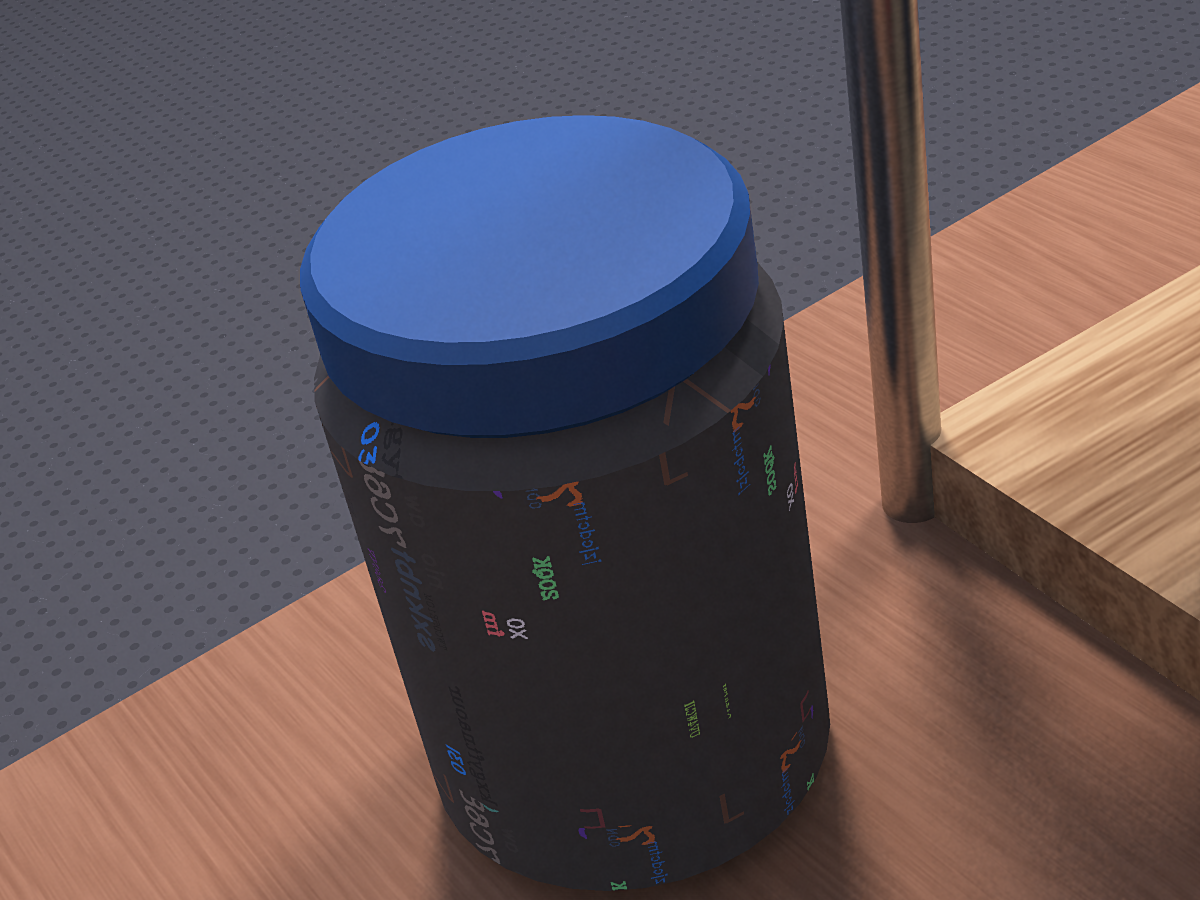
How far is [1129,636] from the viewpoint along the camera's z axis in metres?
0.306

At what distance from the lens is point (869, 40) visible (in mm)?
284

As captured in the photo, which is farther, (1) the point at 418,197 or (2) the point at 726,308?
(1) the point at 418,197

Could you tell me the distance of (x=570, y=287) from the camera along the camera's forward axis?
228 millimetres

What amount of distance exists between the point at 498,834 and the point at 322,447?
121.6 cm

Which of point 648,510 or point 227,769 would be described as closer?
point 648,510

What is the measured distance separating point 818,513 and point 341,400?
0.430 feet

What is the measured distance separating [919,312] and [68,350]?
1.455 metres

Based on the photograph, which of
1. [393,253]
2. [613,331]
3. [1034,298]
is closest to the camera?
[613,331]

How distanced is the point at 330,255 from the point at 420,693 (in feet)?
0.227

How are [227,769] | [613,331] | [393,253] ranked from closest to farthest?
[613,331], [393,253], [227,769]

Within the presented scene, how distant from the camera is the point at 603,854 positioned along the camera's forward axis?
273 millimetres

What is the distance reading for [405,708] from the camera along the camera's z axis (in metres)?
0.326

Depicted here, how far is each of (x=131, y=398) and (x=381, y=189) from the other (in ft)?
4.516

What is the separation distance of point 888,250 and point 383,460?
110 mm

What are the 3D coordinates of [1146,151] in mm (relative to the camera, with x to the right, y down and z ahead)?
(133, -72, 437)

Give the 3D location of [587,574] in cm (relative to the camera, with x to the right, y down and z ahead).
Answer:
(-0.2, 1.6, 23.8)

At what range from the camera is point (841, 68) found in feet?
6.106

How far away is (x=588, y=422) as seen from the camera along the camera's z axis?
229 millimetres

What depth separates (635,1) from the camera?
81.71 inches

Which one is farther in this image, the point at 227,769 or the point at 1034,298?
the point at 1034,298

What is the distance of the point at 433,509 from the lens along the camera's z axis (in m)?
0.236

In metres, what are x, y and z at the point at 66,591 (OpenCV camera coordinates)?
(-0.409, 0.108, 1.379)
